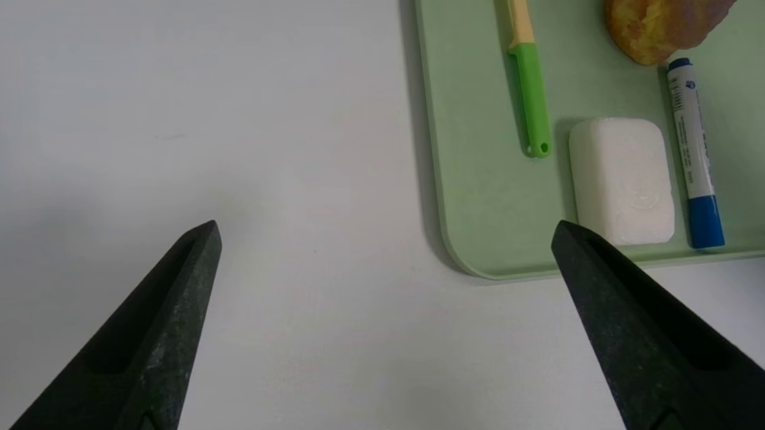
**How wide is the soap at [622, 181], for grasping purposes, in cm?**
6.5 cm or so.

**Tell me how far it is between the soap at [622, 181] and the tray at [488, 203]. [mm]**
The distance is about 88 mm.

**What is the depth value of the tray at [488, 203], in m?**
Somewhere near 0.288 m.

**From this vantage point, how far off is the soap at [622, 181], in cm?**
Roughly 28.7 cm.

